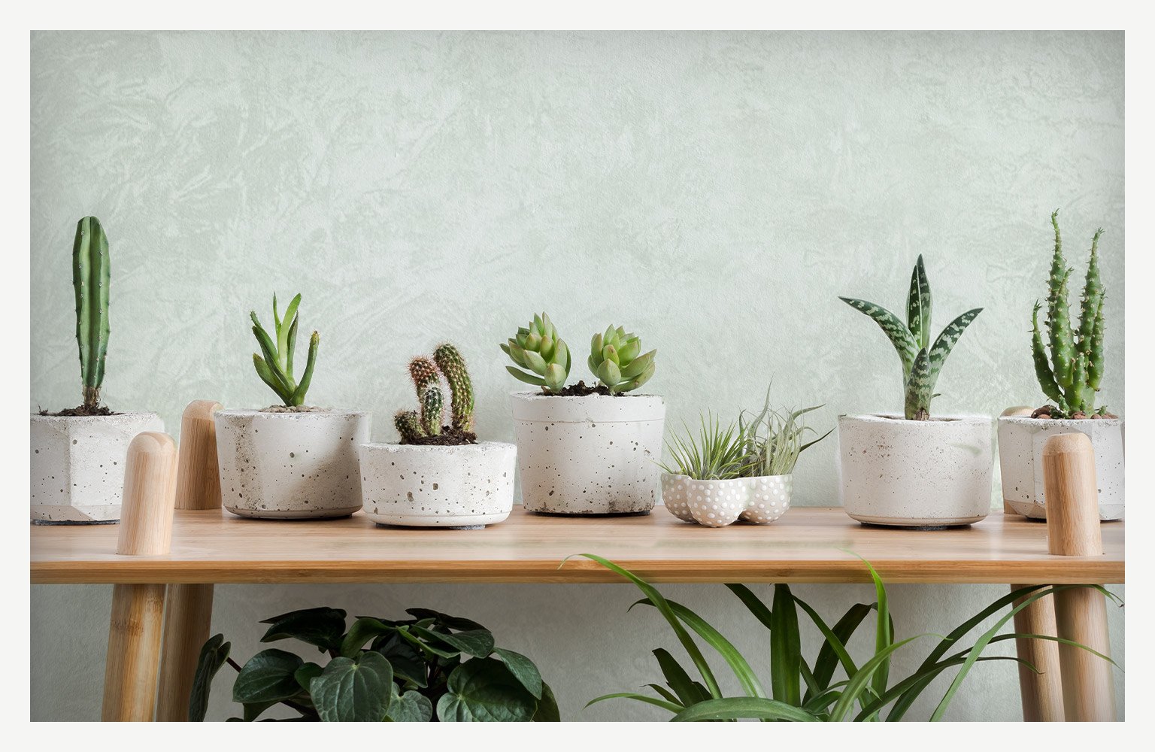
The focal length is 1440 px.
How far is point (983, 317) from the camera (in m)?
1.233
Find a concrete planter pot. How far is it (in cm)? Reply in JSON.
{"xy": [588, 452], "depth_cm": 112.2}
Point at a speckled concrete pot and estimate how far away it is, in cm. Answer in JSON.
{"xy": [438, 484], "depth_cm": 104.9}
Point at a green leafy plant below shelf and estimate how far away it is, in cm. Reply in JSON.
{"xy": [818, 678], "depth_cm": 112.3}
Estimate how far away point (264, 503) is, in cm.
110.4
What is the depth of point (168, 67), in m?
1.228
